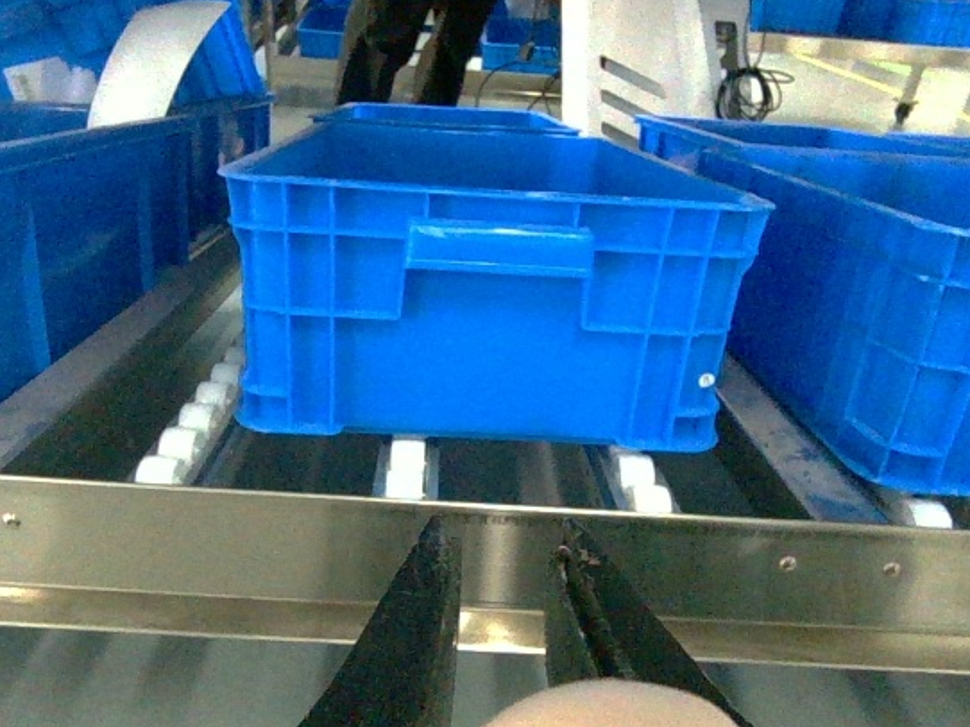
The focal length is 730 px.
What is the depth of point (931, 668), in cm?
41.6
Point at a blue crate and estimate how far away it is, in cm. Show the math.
Pixel: (530, 287)
Endpoints: (244, 274), (734, 296)
Apparent span = √((734 - 244)² + (296 - 274)²) = 490 px
Real span ≈ 28.8 cm
Distance = focal length × real span / apparent span = 730 × 28.8 / 490 = 42.9 cm
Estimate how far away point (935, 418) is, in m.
0.42
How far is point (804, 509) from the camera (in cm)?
39.4
